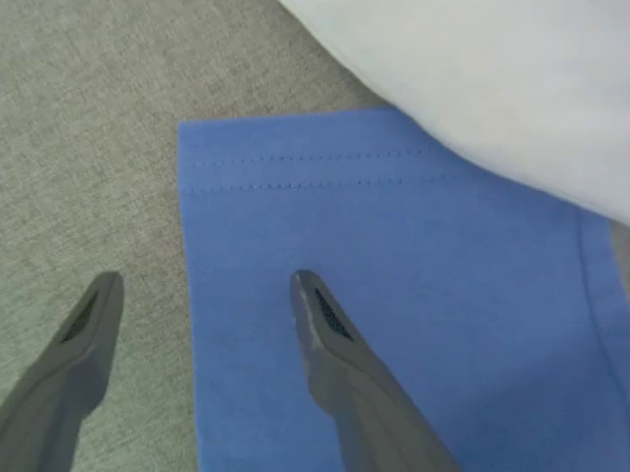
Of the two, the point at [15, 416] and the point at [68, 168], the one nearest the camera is the point at [15, 416].
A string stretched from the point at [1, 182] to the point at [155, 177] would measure 4.9cm.
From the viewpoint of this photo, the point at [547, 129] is 11.1cm away.
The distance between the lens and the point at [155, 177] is 11.7cm.
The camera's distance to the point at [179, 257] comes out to 11.4cm.
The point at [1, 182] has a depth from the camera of 11.2cm.
